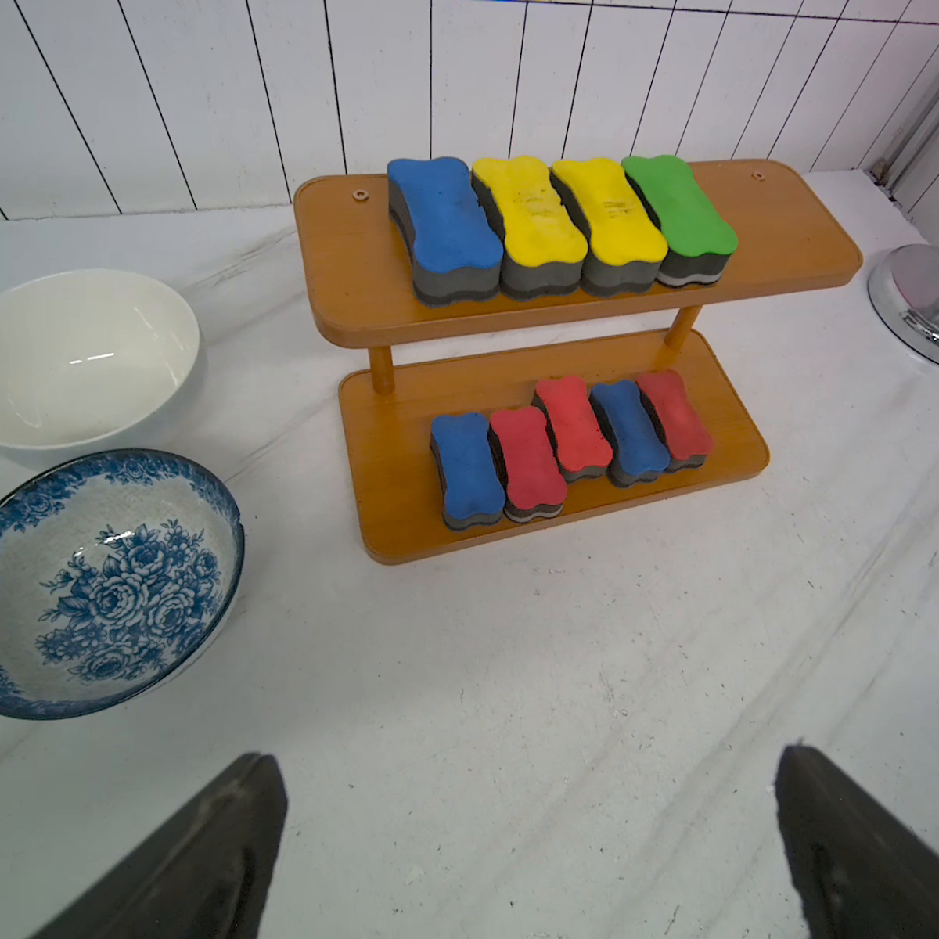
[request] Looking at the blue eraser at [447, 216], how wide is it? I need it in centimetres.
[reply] About 3.7 centimetres.
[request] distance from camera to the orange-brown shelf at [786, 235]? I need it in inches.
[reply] About 11.4 inches.
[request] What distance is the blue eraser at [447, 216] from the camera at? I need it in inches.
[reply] About 8.7 inches.
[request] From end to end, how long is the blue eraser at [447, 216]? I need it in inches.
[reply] About 2.7 inches.
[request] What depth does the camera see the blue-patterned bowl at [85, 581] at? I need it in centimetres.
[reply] About 27.0 centimetres.
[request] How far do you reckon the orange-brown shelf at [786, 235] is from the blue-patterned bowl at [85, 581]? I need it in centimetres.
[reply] About 40.9 centimetres.
